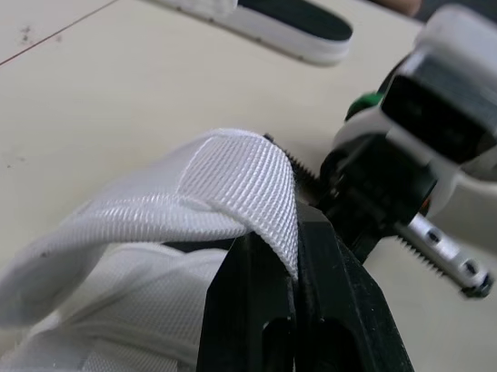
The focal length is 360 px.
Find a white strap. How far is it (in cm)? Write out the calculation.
Position in the image: (223, 185)
Edge pixels: (33, 243), (294, 197)
Size in the image = sqrt((294 - 33)^2 + (243 - 197)^2) = 265 px
Physical size ≈ 5.2 cm
Depth = focal length * physical size / size in the image = 360 * 5.2 / 265 = 7.1 cm
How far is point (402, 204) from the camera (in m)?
0.14
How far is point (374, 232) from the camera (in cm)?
15.3
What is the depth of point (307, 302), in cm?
6.1
